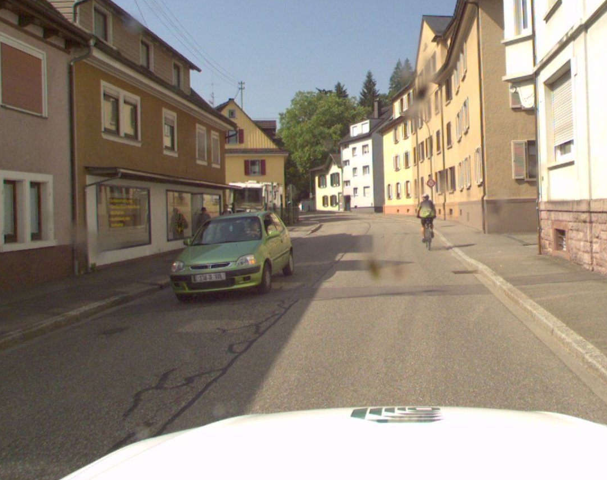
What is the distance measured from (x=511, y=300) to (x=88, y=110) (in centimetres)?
1122

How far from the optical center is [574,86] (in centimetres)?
957

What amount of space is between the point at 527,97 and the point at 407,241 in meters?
9.00

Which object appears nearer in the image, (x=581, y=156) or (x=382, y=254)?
(x=581, y=156)

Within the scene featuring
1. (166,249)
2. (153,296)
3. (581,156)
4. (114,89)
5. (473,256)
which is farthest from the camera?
(166,249)

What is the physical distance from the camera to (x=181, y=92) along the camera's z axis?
22.9 metres

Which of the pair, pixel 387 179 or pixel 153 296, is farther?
pixel 387 179

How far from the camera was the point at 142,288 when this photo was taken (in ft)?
39.5

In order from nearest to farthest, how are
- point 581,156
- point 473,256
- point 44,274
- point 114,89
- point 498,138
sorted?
1. point 581,156
2. point 44,274
3. point 473,256
4. point 114,89
5. point 498,138

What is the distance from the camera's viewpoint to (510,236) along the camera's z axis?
63.9 feet

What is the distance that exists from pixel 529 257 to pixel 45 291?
10.1 meters

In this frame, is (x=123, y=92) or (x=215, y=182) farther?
(x=215, y=182)

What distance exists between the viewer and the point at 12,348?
784 centimetres

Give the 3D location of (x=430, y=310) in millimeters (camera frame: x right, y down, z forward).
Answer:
(1810, 967, 7525)

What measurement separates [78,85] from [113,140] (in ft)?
6.40

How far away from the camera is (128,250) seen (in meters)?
16.4

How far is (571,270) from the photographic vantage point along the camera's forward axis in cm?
955

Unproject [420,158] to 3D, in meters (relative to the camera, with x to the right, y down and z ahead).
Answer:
(10.18, -6.79, 45.06)

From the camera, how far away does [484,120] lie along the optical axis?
69.0ft

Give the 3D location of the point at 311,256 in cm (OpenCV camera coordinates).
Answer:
(36, 46, 1655)

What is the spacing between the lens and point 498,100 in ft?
68.4

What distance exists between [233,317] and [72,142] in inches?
302

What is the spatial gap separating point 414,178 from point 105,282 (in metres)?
40.0
